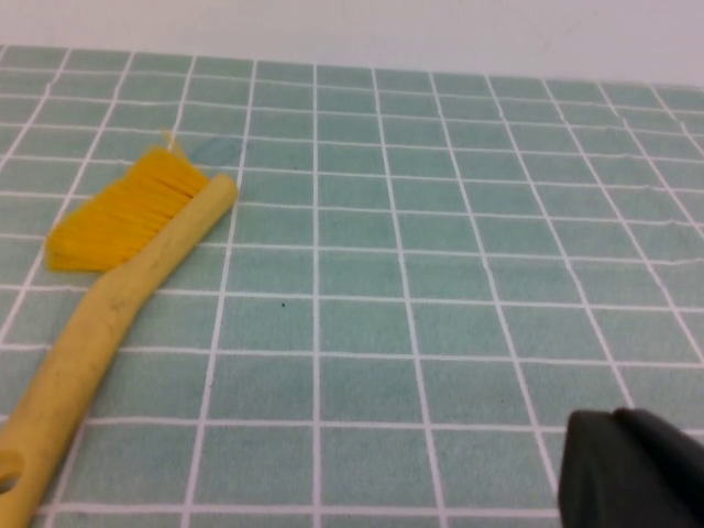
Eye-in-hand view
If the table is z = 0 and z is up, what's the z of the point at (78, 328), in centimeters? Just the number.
1.9
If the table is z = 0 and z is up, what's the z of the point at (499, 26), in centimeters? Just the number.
3.9
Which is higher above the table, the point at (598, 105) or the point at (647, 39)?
point at (647, 39)
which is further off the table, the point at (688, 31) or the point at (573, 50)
point at (688, 31)
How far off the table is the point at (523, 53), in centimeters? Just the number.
1.9
